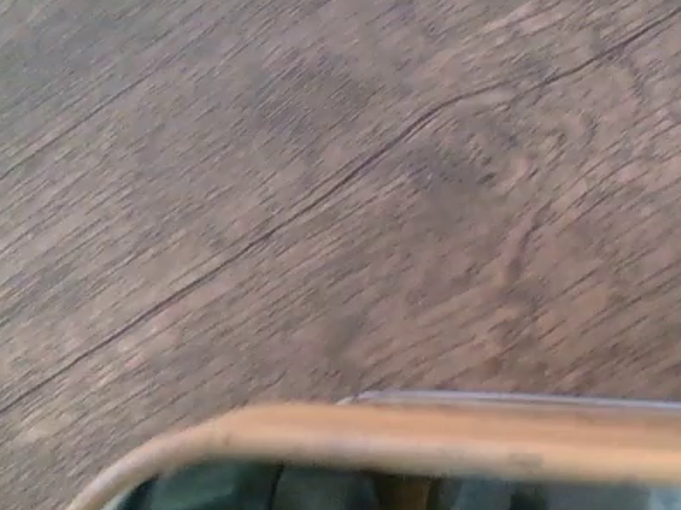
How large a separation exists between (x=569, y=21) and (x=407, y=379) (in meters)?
0.064

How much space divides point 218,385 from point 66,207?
0.148ft

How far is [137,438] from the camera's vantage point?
0.391 feet

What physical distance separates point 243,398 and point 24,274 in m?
0.050

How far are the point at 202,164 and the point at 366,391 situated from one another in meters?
0.050

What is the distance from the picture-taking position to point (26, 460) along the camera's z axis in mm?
125

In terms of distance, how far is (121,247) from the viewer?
0.414ft

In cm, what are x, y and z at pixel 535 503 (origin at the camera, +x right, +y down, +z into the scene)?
(3.0, 3.8, 9.7)

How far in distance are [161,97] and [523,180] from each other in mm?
67

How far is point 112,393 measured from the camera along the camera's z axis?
12.2 cm

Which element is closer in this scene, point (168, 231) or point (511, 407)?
point (511, 407)

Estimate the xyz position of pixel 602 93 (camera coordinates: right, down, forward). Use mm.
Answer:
(42, -26, 106)

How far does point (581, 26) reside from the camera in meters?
0.109

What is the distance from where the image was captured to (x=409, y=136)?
0.114 meters

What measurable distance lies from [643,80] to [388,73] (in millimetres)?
42

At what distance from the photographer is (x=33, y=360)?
0.128 metres

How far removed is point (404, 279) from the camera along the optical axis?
0.361ft

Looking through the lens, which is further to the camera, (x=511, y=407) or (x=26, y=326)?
(x=26, y=326)

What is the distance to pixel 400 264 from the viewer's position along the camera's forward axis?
0.111 meters

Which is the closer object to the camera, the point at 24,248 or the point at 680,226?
the point at 680,226

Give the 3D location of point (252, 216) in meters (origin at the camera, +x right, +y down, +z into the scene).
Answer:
(-0.015, -0.006, 0.120)
